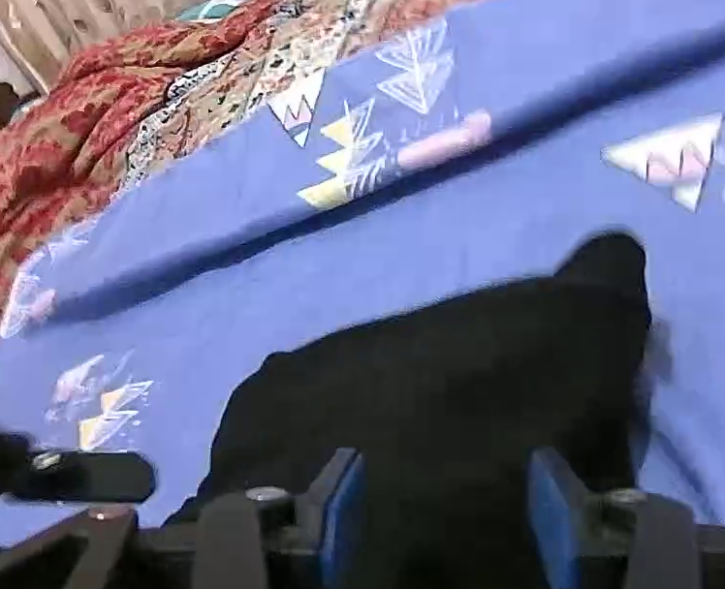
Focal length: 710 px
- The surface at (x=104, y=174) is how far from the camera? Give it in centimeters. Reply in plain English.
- The estimated depth of the surface at (x=104, y=174) from the camera is 98.1 centimeters.
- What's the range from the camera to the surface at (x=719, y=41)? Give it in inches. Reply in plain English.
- The surface at (x=719, y=41) sits 17.0 inches from the camera.
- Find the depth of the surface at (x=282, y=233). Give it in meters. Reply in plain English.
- The surface at (x=282, y=233) lies at roughly 0.637 meters from the camera.
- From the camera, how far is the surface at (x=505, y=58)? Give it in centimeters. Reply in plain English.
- The estimated depth of the surface at (x=505, y=58) from the camera is 53.2 centimeters.
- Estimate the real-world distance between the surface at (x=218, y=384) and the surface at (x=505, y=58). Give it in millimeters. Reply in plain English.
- Measured in 3D, the distance from the surface at (x=218, y=384) to the surface at (x=505, y=58) is 323 millimeters.
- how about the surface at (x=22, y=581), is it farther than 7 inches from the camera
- no
